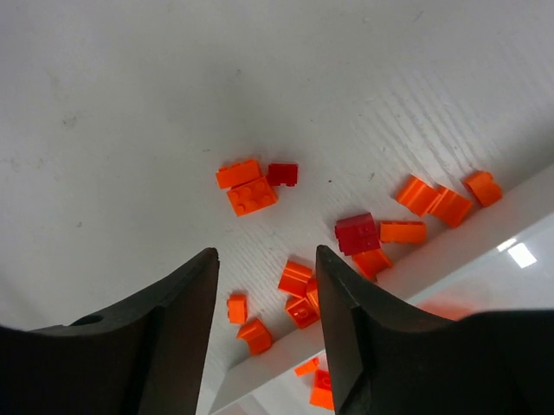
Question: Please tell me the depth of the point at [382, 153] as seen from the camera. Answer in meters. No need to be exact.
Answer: The depth is 0.18 m.

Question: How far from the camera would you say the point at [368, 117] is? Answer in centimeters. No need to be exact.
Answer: That's 18 cm.

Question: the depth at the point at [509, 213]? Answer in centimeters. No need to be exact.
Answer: It's roughly 15 cm from the lens.

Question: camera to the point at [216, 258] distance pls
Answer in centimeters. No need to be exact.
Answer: It's roughly 14 cm from the lens.

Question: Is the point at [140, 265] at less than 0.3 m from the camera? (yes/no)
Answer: Yes.

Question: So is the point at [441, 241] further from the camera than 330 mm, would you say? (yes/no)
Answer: No.

